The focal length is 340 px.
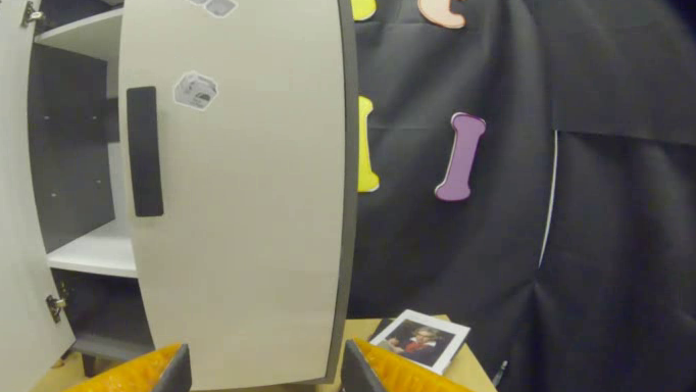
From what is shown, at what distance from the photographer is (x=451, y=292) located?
1.007m

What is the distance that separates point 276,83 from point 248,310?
29.9cm

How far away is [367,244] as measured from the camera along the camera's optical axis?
0.957 meters

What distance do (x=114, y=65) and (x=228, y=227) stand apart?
547 mm

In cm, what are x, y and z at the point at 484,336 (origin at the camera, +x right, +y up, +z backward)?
(54.3, -55.1, -103.1)

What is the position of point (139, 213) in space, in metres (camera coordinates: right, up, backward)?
(-0.203, -0.017, -0.272)

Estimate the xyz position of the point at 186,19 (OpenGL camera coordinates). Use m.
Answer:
(-0.150, 0.217, -0.265)

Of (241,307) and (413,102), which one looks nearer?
(241,307)

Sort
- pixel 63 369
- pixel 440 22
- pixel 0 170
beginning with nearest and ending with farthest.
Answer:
pixel 0 170
pixel 63 369
pixel 440 22

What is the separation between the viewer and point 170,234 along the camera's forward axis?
304 mm

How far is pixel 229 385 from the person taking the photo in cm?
37.3

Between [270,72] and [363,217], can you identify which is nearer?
[270,72]

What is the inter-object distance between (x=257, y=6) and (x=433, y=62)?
719 mm

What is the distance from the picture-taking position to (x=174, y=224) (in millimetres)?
303

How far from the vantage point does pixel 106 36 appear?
15.19 inches

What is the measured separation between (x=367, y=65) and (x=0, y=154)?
901mm

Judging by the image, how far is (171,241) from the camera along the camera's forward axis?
306mm

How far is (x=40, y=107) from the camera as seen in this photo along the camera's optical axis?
1.100 ft

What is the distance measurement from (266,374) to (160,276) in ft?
0.753

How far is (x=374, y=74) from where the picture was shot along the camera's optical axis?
2.907 ft

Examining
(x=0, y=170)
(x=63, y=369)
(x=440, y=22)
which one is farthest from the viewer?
(x=440, y=22)

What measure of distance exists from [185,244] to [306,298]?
6.51 inches
